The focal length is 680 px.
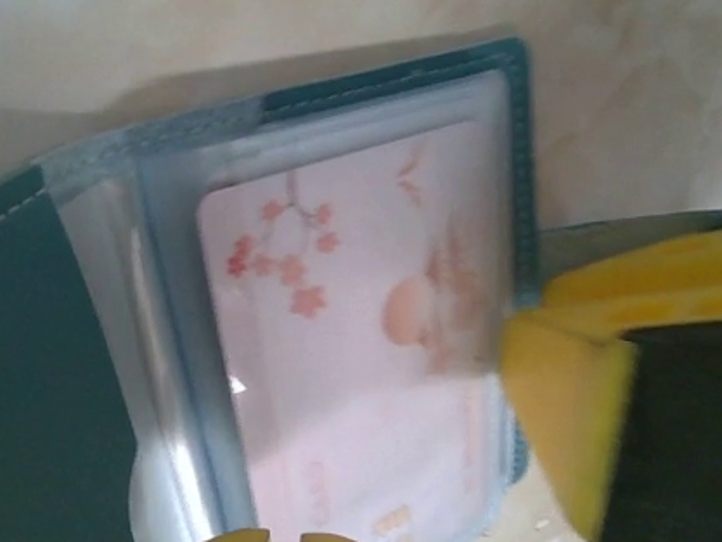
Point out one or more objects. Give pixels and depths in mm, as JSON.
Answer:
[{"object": "pale credit card", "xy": [364, 345], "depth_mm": 116}, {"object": "sleeve", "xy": [161, 326], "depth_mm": 99}]

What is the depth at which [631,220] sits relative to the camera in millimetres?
172

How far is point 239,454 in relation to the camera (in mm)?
107

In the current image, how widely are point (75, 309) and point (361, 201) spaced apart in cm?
4.6

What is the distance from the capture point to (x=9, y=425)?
0.283ft

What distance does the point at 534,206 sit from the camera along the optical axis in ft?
0.48

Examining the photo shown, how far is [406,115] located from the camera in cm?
11.6

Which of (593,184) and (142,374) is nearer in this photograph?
(142,374)

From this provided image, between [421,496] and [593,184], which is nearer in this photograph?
[421,496]

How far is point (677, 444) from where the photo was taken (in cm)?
9.9

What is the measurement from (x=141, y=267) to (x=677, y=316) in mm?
79

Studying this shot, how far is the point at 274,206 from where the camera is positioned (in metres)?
0.10

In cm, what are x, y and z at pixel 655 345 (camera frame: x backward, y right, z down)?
(-9.7, 4.0, 1.0)

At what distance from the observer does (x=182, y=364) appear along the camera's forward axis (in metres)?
0.10

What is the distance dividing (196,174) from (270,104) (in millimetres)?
19

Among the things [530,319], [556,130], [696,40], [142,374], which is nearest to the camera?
[142,374]

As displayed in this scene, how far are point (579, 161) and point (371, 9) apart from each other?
0.217 ft

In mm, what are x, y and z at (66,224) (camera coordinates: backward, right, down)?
(-91, -41, -7)
